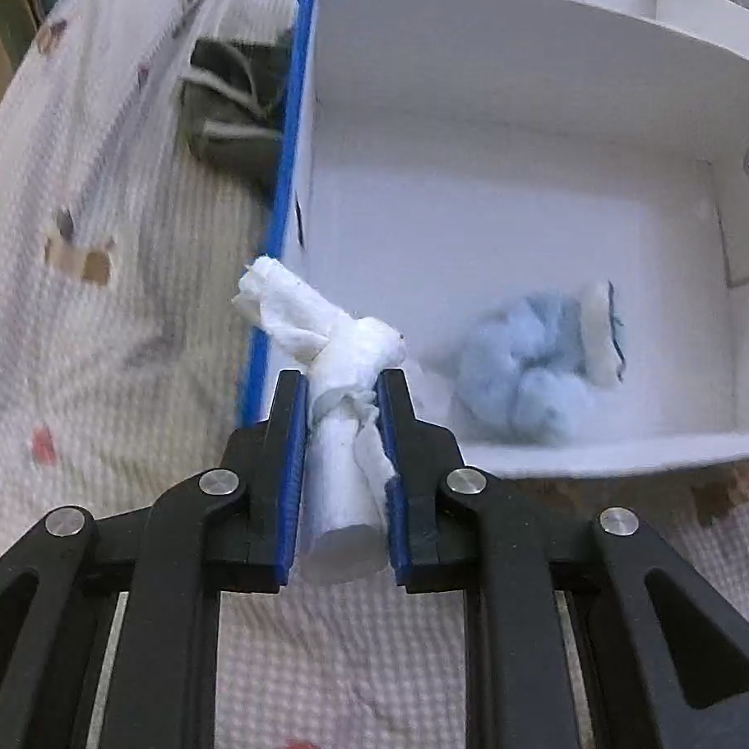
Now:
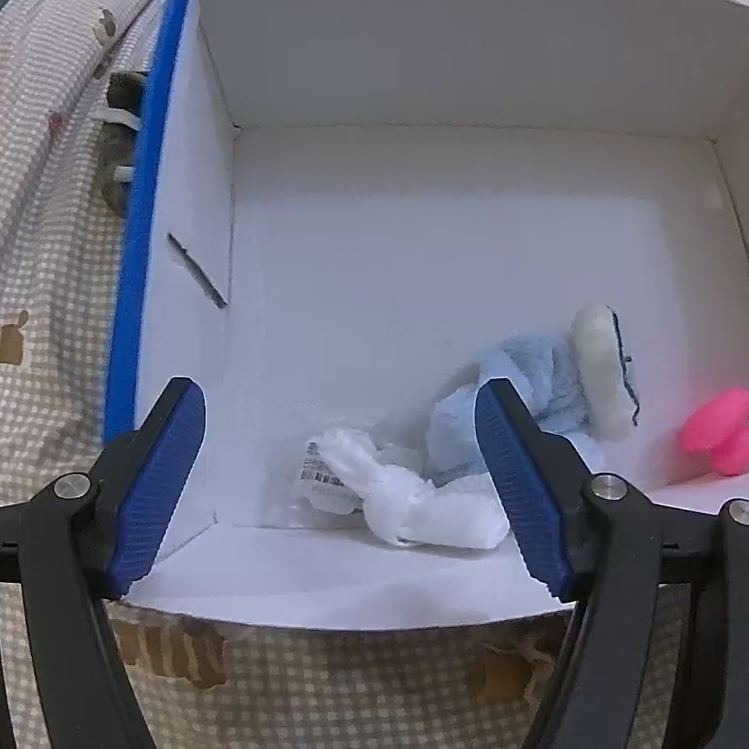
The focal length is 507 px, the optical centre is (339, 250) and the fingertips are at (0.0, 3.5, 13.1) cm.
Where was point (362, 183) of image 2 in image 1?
[419, 163]
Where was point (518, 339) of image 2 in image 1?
[539, 292]
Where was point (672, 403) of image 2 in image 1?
[652, 368]
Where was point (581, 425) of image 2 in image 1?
[576, 370]
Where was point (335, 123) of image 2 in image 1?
[400, 112]
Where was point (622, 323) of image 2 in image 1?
[617, 294]
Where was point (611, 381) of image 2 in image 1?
[603, 338]
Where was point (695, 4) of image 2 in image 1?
[702, 54]
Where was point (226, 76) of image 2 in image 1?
[321, 62]
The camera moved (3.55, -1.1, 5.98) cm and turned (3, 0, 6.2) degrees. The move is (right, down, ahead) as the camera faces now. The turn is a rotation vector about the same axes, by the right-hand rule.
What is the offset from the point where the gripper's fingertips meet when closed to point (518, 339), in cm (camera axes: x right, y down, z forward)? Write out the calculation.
Match in image 1: (539, 292)
Lens distortion: too large to triangulate
Depth by eye ≈ 21.6 cm
Right of the camera ≈ 8.0 cm
Down from the camera ≈ 4.0 cm
From the fingertips = (right, down, depth) − fingertips = (8.0, 4.0, 21.6) − (0.0, 3.5, 13.1) = (8.0, 0.5, 8.5) cm
Would closing now pinch that exact spot? no
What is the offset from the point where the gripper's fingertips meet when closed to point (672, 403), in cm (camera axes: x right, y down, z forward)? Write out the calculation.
Match in image 1: (652, 368)
Lens distortion: too large to triangulate
Depth by eye ≈ 22.2 cm
Right of the camera ≈ 18.0 cm
Down from the camera ≈ 8.2 cm
From the fingertips = (right, down, depth) − fingertips = (18.0, 8.2, 22.2) − (0.0, 3.5, 13.1) = (18.0, 4.7, 9.1) cm
Would closing now pinch that exact spot? no
